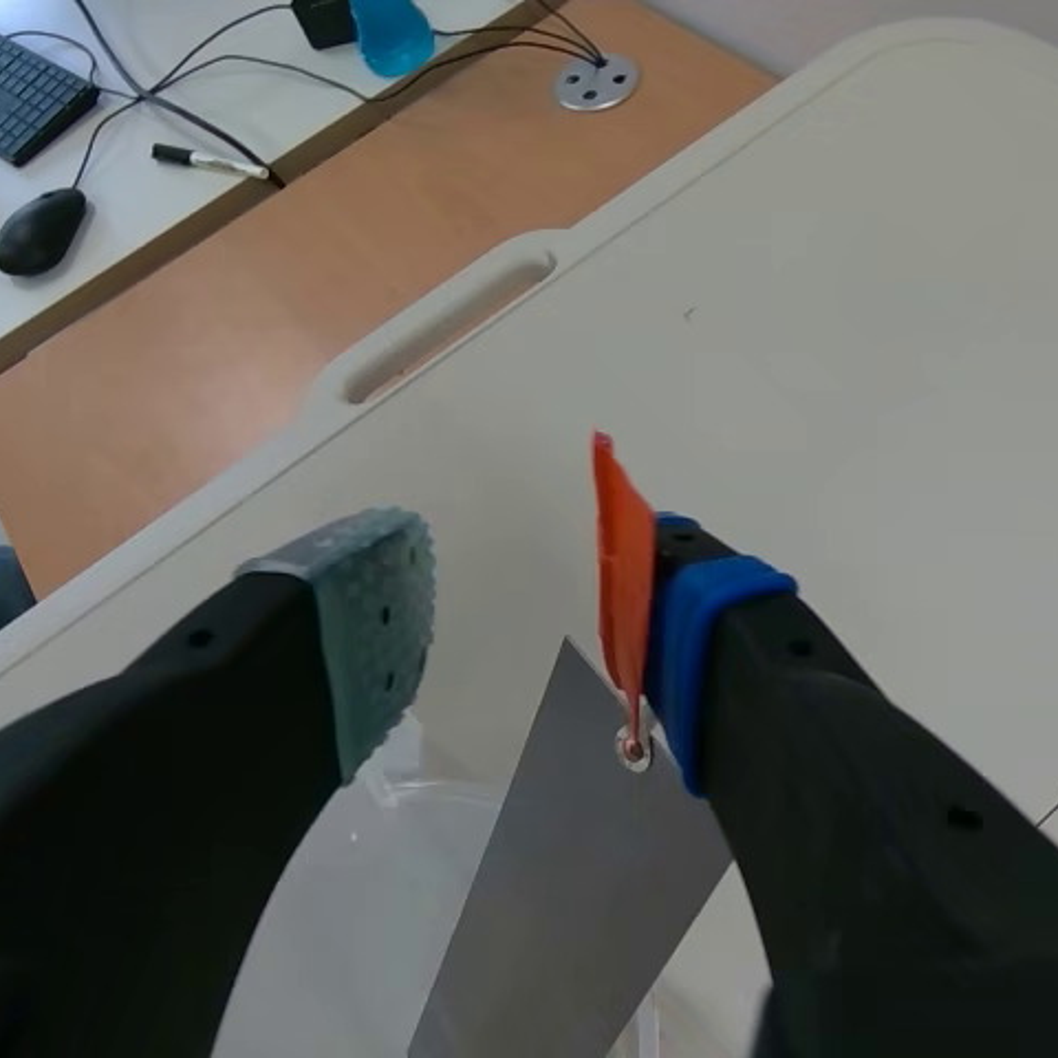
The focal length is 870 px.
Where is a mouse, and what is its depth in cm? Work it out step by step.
Location: (34, 236)
Edge pixels: (11, 216), (68, 245)
Size in the image = √((68 - 11)² + (245 - 216)²) = 64 px
Actual size ≈ 5.4 cm
Depth = focal length · actual size / size in the image = 870 · 5.4 / 64 = 73.4 cm
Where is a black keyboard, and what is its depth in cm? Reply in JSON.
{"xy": [14, 100], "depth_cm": 86.6}
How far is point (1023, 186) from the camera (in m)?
0.333
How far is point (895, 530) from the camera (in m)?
0.277
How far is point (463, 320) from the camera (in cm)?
36.0
